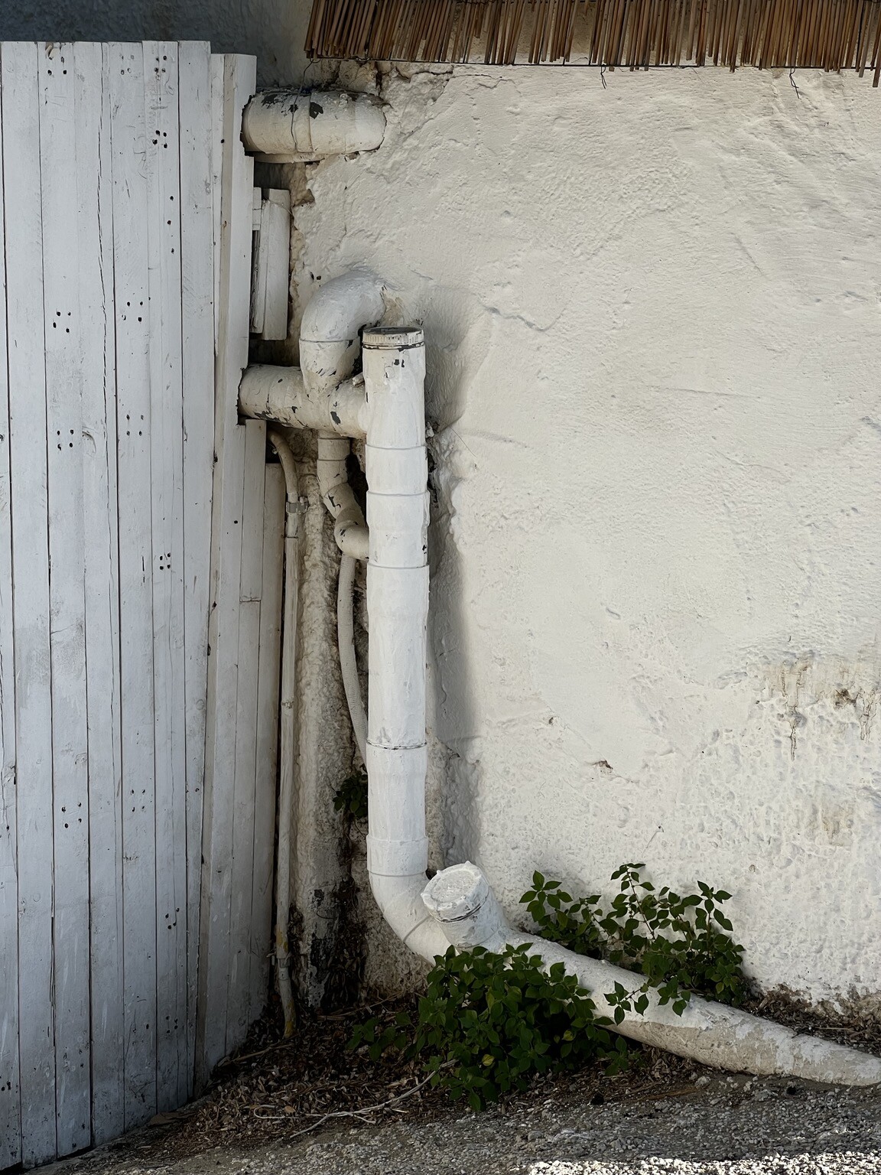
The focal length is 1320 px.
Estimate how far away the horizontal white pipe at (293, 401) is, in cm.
342.6
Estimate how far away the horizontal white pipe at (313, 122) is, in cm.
335.4
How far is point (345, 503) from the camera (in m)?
3.55
